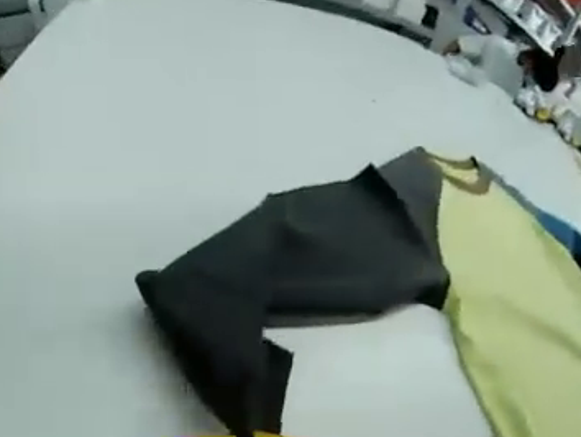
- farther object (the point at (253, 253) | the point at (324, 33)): The point at (324, 33)
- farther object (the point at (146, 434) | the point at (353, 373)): The point at (353, 373)
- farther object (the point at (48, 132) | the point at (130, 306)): The point at (48, 132)
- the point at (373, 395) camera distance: 18.2 centimetres
